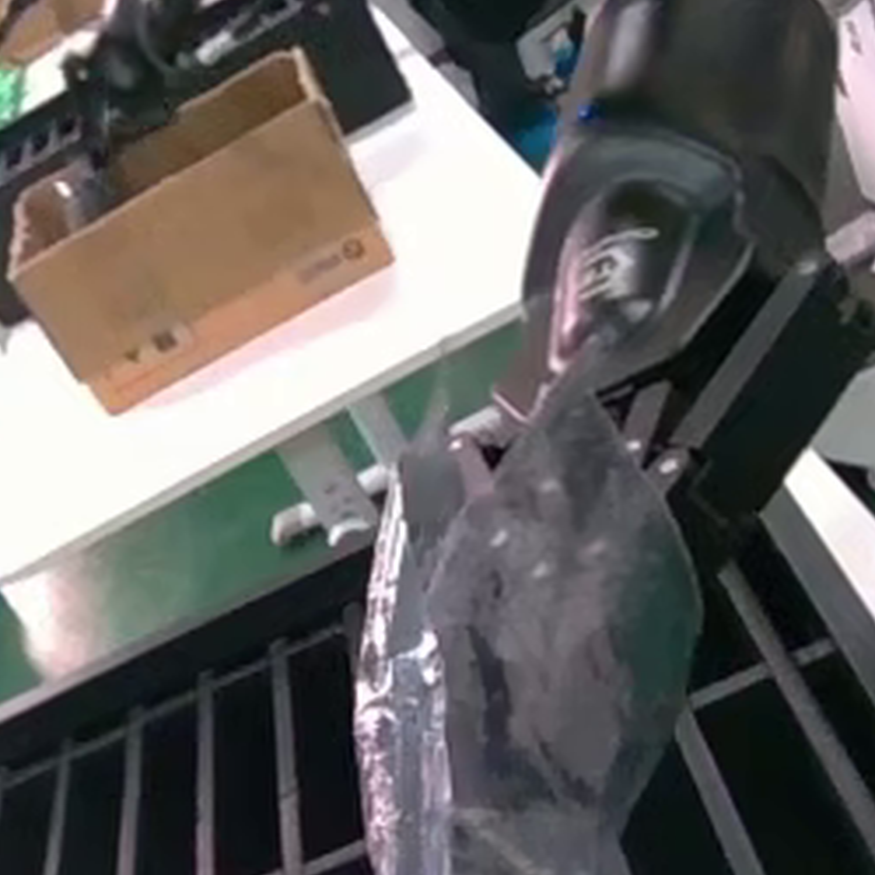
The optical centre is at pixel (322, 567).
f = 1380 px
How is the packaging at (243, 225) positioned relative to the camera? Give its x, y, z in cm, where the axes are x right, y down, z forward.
(-7.2, -29.8, 119.9)
